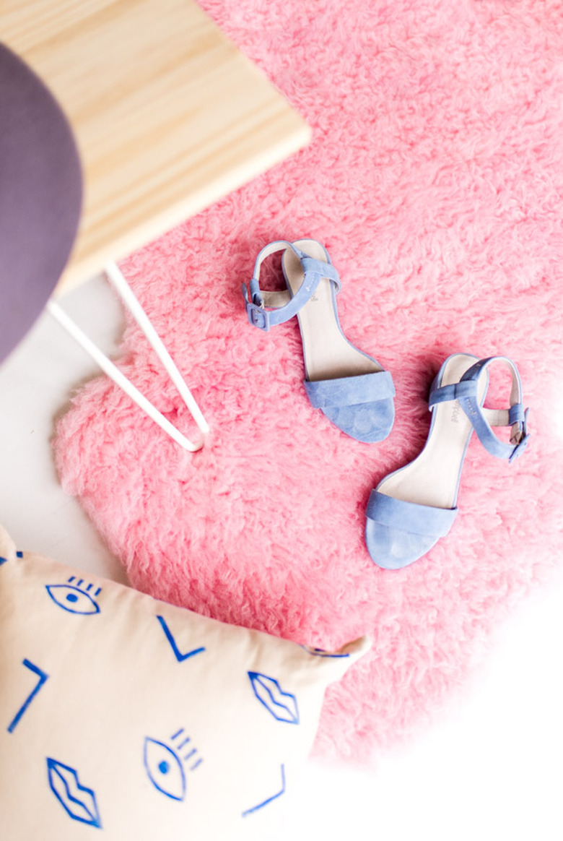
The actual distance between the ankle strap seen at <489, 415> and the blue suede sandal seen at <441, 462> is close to 6.8 cm.
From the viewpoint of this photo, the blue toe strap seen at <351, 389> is 73.8 cm away.
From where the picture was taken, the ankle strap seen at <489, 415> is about 73.7 cm away.
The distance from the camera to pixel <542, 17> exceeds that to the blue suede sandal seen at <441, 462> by 12.4 cm.
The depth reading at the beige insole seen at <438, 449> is 74.8 cm.
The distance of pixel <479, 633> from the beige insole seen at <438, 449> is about 18.4 cm.
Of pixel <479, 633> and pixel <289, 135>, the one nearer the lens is pixel <289, 135>.
